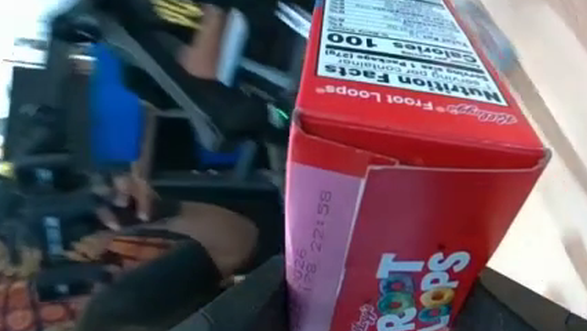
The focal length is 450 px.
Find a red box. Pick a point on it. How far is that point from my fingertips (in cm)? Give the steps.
Where the fingertips would meet: pixel (371, 276), depth ~ 10.9 cm
Red box: pixel (419, 155), depth ~ 7.1 cm
Forward = object depth - fingertip depth = 7.1 - 10.9 = -3.8 cm
Right of the fingertips ~ 0.4 cm
Down from the fingertips ~ -2.6 cm
Straight-line distance = sqrt(forward**2 + right**2 + down**2) = sqrt((-3.8)**2 + 0.4**2 + (-2.6)**2) = 4.6 cm
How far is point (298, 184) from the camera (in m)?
0.076
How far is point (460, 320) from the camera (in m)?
0.092
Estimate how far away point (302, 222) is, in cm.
8.0
